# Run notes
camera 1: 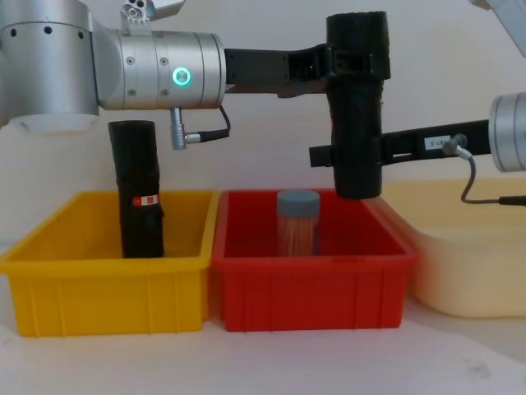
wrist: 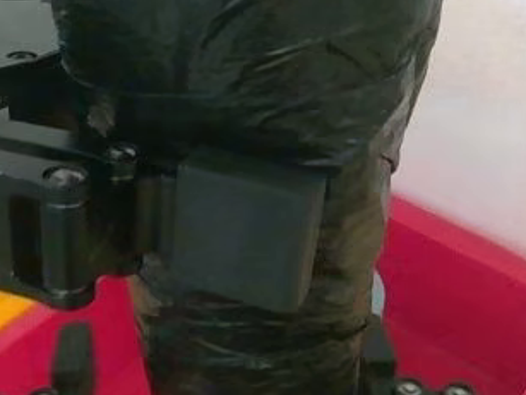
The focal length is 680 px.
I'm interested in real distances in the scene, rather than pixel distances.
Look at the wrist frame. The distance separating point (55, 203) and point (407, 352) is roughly 11.1 inches.
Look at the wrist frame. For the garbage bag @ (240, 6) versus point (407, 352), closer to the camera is the garbage bag @ (240, 6).
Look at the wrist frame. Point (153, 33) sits 3.2 inches from the camera.
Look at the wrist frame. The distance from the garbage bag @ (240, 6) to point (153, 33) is 0.5 inches.
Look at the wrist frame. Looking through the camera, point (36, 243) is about 3.4 inches away.
